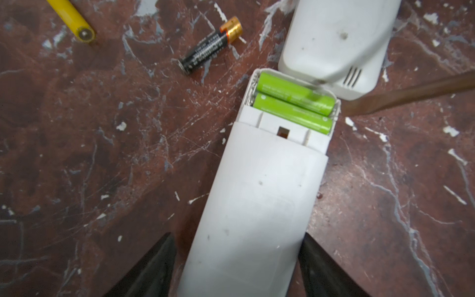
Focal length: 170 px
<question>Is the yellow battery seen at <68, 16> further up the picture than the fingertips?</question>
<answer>yes</answer>
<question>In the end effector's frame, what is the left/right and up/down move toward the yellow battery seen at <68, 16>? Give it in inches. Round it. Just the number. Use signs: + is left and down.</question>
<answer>[4, -4]</answer>
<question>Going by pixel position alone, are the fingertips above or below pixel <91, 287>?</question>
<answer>above</answer>
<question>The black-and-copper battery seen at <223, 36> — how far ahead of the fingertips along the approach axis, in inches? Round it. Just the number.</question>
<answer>2</answer>
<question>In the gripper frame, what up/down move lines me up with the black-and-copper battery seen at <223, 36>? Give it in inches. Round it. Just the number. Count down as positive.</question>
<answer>-4</answer>
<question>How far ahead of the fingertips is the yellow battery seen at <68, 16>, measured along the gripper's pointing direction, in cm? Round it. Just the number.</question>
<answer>6</answer>
